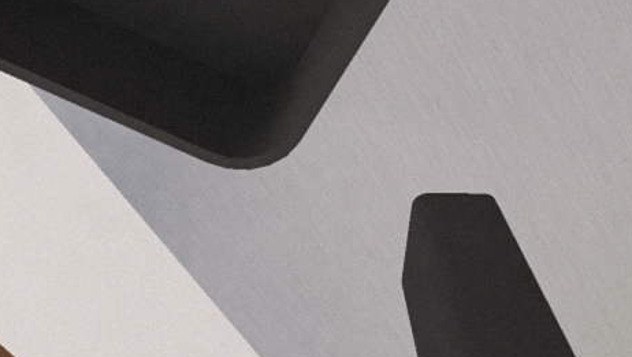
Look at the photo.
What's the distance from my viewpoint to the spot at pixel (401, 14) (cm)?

Seen from the camera, the spot at pixel (401, 14) lies at a depth of 25.7cm.

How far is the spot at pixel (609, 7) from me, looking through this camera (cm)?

From the lens, the spot at pixel (609, 7) is about 25.1cm away.

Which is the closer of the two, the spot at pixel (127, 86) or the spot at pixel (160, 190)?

Between the spot at pixel (127, 86) and the spot at pixel (160, 190), the lens is nearest to the spot at pixel (127, 86).

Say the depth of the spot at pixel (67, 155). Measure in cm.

The picture puts the spot at pixel (67, 155) at a depth of 30.1cm.

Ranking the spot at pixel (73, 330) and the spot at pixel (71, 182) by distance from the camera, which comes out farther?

In this photo, of the spot at pixel (73, 330) and the spot at pixel (71, 182), the more distant one is the spot at pixel (73, 330).

